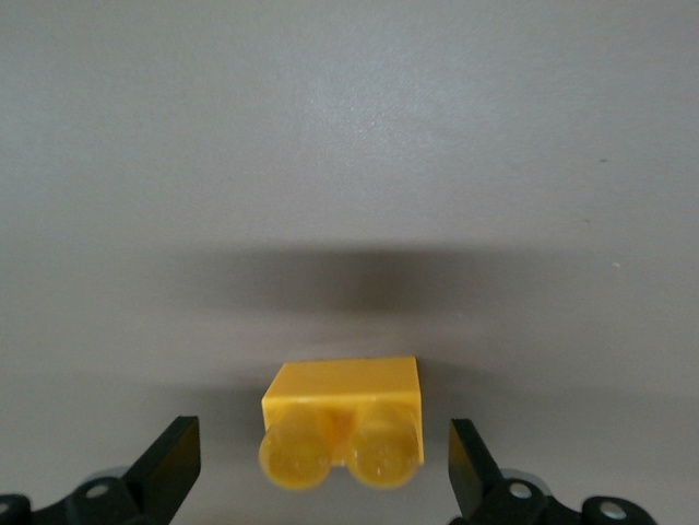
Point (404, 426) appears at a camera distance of 15 cm.
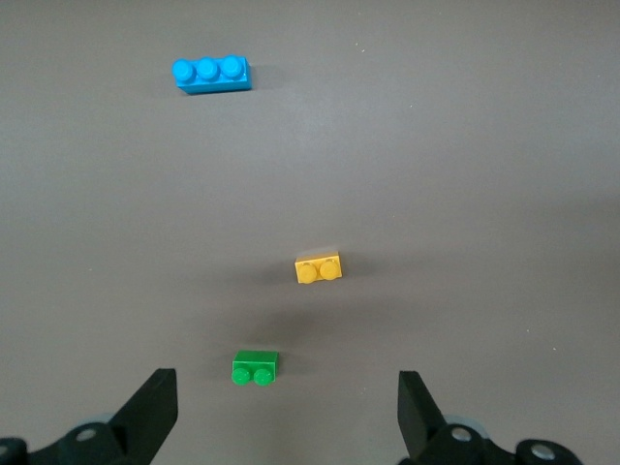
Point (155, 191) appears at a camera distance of 55 cm.
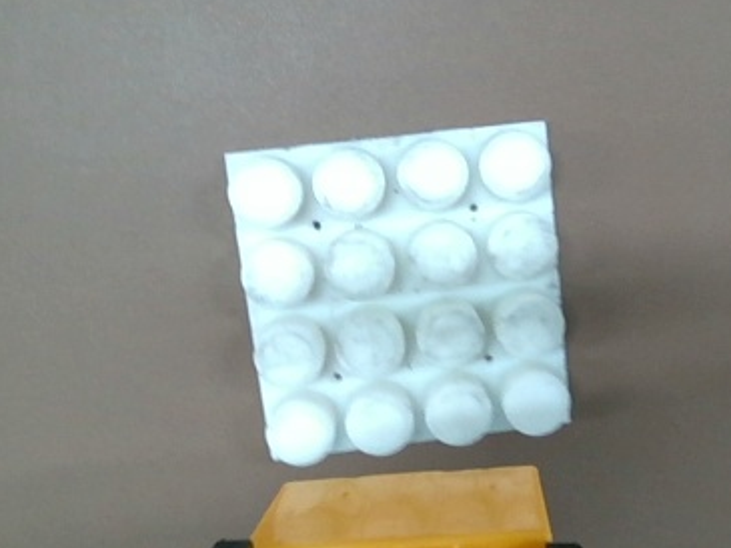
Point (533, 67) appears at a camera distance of 31 cm.
